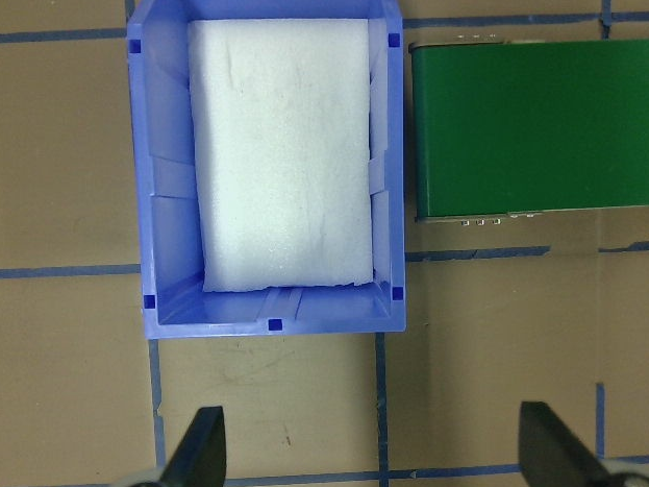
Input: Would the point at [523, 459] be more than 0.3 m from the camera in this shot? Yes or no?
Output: no
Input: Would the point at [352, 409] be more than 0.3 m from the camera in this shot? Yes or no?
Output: yes
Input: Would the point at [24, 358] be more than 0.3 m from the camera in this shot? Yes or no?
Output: yes
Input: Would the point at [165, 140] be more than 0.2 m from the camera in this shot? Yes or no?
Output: yes
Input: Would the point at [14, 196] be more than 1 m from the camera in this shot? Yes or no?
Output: no
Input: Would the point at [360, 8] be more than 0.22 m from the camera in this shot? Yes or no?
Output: yes
